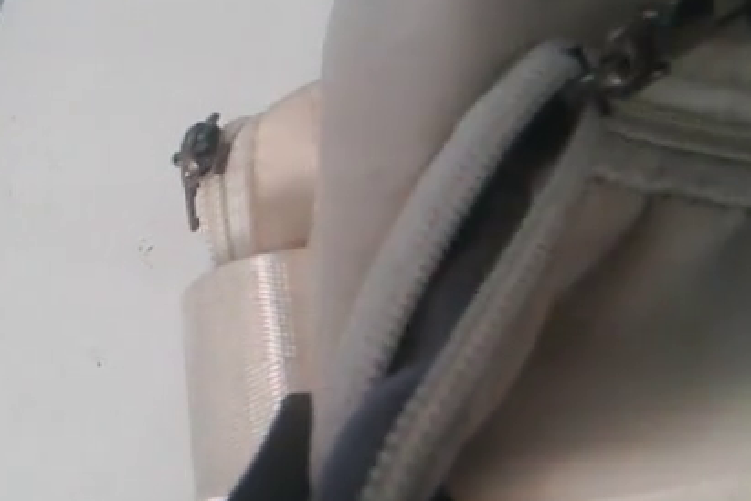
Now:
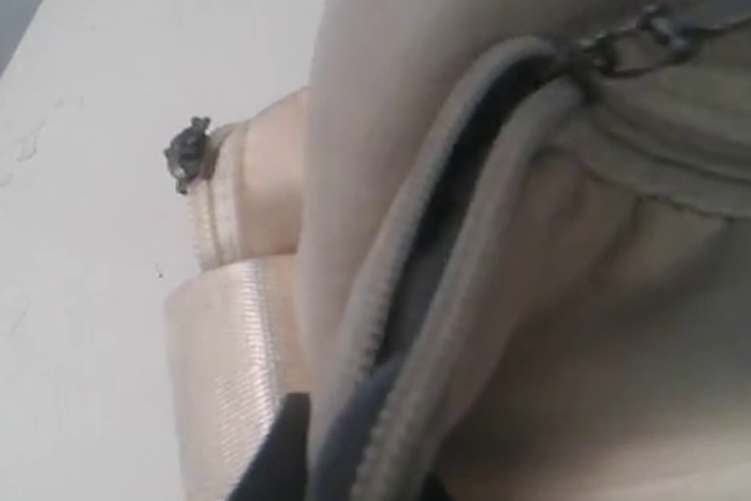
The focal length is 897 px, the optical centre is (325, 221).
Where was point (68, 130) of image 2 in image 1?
[1, 216]
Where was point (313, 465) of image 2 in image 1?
on the gripper
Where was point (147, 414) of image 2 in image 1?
[100, 499]
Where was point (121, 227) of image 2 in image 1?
[60, 310]
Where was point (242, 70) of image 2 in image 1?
[164, 137]
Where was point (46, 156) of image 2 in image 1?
out of view
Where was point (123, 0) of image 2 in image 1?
[44, 79]
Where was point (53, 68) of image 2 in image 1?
out of view
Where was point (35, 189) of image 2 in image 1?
out of view
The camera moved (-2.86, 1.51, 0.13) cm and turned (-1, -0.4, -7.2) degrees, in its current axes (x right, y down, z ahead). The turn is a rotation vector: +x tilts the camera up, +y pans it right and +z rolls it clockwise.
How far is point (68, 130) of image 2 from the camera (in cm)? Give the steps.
Same point in image 1: (1, 216)
Lens distortion: small
Without the rotation = (1, 216) rotated by (1, 0.4, 7.2) degrees = (12, 160)
Parallax in x = 12 - 68 = -56 px
Pixels from centre = 12 - 325 = -313 px
Depth = (focal length * move right - pixels from centre * move ahead) / parallax = (897 * (-2.86) - (-313) * 0.13) / (-56) = (-2565.42 - (-40.69)) / (-56) = -2524.73 / (-56) = 45.1 cm
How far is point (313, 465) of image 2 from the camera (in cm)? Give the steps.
Same point in image 1: it moves with the camera, so can't triangulate
Estimated depth: about 9.5 cm
